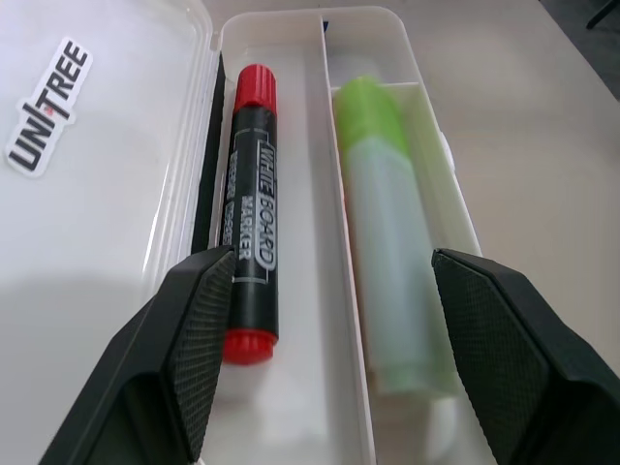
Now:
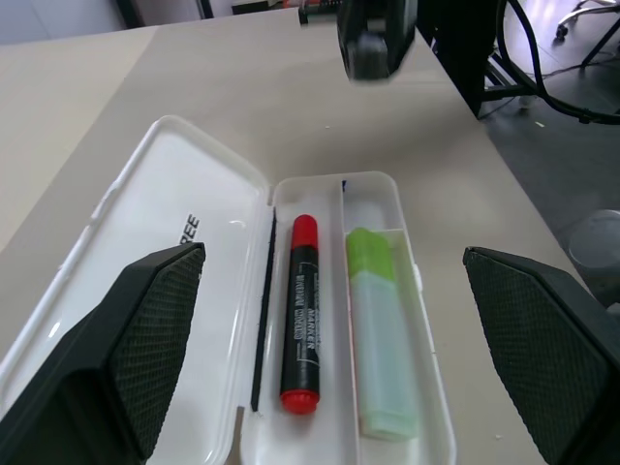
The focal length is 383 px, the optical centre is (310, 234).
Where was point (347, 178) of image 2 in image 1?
[330, 17]
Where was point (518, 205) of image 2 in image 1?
[572, 63]
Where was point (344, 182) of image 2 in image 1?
[326, 24]
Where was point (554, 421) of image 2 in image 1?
on the gripper
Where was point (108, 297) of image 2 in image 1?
on the gripper
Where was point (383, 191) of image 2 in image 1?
[383, 36]
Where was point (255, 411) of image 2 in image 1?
hidden
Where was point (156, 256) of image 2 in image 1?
on the gripper
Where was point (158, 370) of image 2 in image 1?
on the gripper
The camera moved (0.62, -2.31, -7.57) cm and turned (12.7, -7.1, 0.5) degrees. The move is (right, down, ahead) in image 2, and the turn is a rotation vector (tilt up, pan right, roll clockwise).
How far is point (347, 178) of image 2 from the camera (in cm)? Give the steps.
In image 1: (330, 17)
Lens distortion: small
Without the rotation = (330, 17) rotated by (-12.7, 7.1, -0.5) degrees = (373, 116)
Disparity in y = 116 − 178 = -62 px
Pixels from centre = 116 − 234 = -118 px
Depth = (focal length × move down − pixels from centre × move ahead) ÷ disparity = (383 × (-2.31) − (-118) × (-7.57)) ÷ (-62) = (-884.73 − 893.26) ÷ (-62) = -1777.99 ÷ (-62) = 28.7 cm
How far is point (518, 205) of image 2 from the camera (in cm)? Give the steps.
In image 1: (572, 63)
Lens distortion: small
Without the rotation = (572, 63) rotated by (-12.7, 7.1, -0.5) degrees = (624, 144)
Disparity in x = 624 − 518 = 106 px
Pixels from centre = 624 − 310 = 314 px
Depth = (focal length × move right − pixels from centre × move ahead) ÷ disparity = (383 × 0.62 − 314 × (-7.57)) ÷ 106 = (237.46 − (-2376.98)) ÷ 106 = 2614.44 ÷ 106 = 24.7 cm
